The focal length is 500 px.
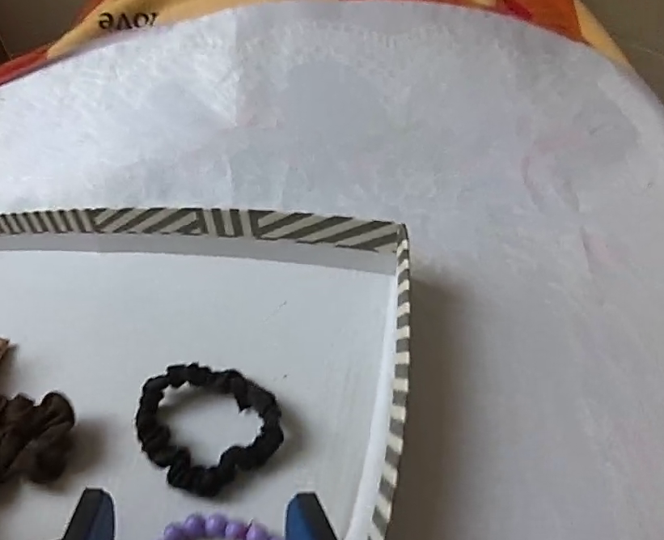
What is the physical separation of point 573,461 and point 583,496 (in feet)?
0.057

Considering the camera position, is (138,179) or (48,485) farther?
(138,179)

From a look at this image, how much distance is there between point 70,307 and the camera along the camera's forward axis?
26.1 centimetres

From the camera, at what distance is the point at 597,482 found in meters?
0.193

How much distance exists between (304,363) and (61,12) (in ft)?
2.273

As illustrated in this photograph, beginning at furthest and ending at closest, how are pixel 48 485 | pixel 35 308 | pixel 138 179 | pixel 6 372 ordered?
pixel 138 179, pixel 35 308, pixel 6 372, pixel 48 485

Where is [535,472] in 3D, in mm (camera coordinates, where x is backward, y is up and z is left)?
(-198, -83, -97)

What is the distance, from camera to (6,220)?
279mm

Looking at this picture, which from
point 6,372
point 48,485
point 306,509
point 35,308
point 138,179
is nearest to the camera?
point 306,509

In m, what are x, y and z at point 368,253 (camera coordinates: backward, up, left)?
(-0.263, 0.009, -0.019)

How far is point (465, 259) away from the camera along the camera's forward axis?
281mm

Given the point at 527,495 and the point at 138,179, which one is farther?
the point at 138,179

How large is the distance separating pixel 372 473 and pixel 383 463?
0.055 ft

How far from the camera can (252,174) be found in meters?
0.308

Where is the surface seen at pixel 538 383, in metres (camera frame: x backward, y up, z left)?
(-0.228, -0.049, -0.105)

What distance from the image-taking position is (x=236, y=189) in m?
0.306

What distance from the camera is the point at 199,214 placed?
0.860ft

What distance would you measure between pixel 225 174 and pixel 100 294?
4.27 inches

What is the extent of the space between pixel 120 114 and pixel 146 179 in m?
0.069

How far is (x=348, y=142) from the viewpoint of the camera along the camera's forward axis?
1.032ft

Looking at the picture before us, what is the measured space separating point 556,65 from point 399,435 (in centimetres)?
32.6

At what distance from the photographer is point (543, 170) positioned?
311 mm

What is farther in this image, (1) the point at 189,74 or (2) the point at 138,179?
(1) the point at 189,74
